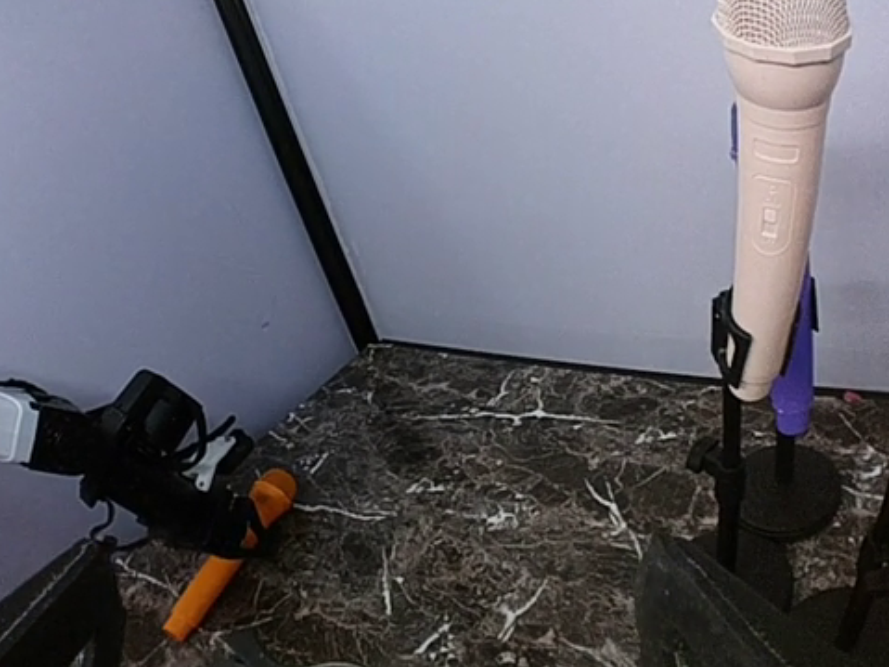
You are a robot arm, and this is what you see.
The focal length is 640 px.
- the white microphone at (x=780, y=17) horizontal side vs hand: right
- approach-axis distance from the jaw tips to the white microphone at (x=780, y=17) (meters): 0.111
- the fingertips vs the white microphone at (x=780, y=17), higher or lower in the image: lower
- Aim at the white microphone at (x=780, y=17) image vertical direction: up
